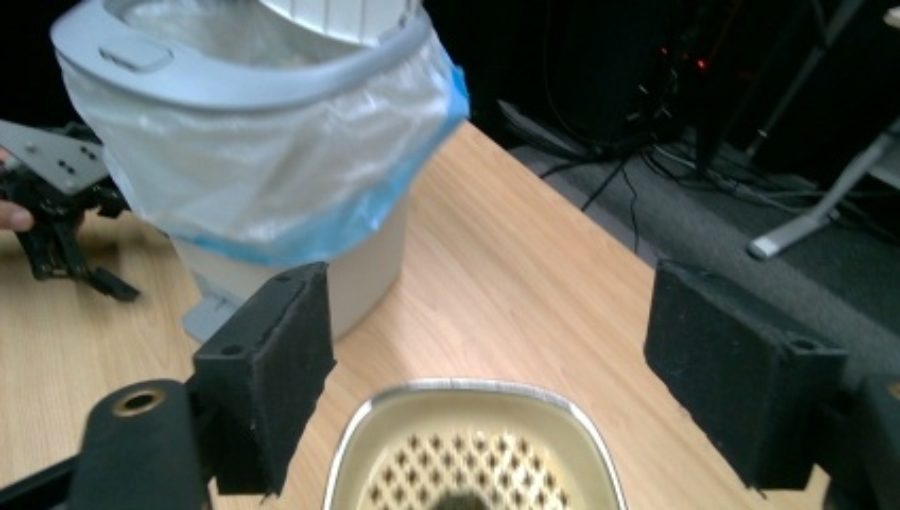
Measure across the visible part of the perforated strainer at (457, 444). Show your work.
Real size ≈ 13.5 cm
Edges: (340, 444), (601, 444)
Apparent size = 601 - 340 = 261 px
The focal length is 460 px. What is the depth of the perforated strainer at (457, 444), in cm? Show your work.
Depth = focal length · real size / apparent size = 460 · 13.5 / 261 = 23.8 cm
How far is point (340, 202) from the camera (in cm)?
27.3
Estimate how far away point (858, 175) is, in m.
1.543
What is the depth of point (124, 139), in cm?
24.7
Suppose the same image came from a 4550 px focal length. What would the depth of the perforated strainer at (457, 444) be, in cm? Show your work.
Depth = focal length · real size / apparent size = 4550 · 13.5 / 261 = 235.3 cm
